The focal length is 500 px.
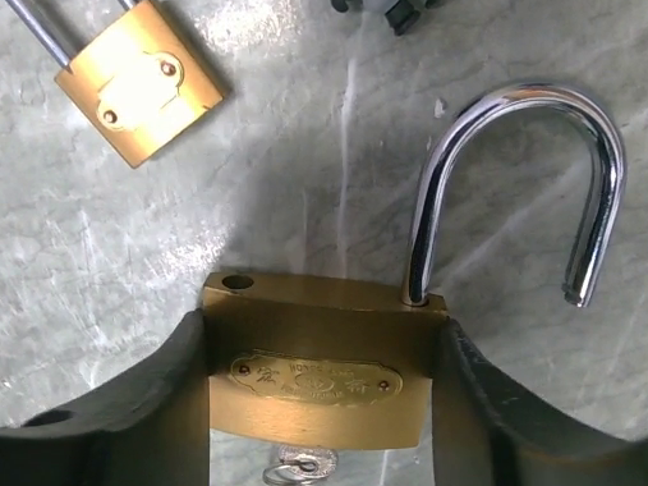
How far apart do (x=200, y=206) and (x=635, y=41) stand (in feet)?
0.386

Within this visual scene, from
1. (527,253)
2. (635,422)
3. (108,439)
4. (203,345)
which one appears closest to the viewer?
(108,439)

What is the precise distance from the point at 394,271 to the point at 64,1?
0.105m

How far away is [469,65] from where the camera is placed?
0.122 meters

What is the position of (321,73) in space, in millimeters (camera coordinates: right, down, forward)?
(0, -41, 125)

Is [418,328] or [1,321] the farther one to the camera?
[1,321]

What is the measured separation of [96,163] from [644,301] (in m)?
0.162

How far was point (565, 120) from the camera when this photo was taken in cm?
12.5

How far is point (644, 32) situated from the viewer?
0.116m

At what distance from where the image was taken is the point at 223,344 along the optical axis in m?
0.119

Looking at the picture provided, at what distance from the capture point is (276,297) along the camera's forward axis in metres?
0.135

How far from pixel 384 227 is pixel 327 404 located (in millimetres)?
53

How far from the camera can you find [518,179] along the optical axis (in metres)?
0.132

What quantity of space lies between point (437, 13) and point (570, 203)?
61mm

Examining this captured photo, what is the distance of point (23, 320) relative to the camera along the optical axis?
15.8 cm

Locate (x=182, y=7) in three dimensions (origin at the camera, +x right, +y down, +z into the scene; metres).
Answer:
(-0.033, -0.055, 0.121)

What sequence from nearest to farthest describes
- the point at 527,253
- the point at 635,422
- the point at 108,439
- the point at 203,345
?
the point at 108,439 < the point at 203,345 < the point at 527,253 < the point at 635,422

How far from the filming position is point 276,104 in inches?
5.05

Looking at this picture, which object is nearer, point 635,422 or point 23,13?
point 23,13

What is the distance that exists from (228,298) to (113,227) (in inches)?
1.57

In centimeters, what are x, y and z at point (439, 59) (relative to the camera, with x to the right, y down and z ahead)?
(2.8, -4.4, 12.2)

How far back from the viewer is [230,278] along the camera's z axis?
0.467ft

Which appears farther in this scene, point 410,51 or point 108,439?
point 410,51
